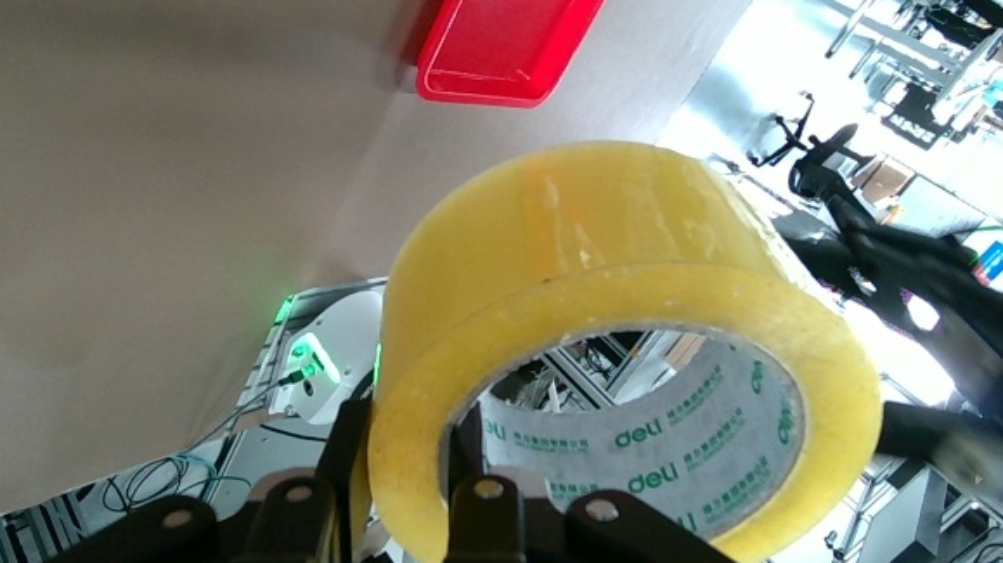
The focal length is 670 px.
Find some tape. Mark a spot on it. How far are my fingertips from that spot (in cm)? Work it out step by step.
Where the fingertips would meet: pixel (412, 438), depth ≈ 16.4 cm
Tape: pixel (565, 245), depth ≈ 12.3 cm
Forward = object depth - fingertip depth = 12.3 - 16.4 = -4.1 cm
Right of the fingertips ≈ 3.1 cm
Down from the fingertips ≈ -5.1 cm
Distance = sqrt(forward^2 + right^2 + down^2) = sqrt((-4.1)^2 + 3.1^2 + (-5.1)^2) = 7.2 cm
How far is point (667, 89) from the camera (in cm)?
126.0
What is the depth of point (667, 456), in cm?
18.1
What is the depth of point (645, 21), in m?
1.041
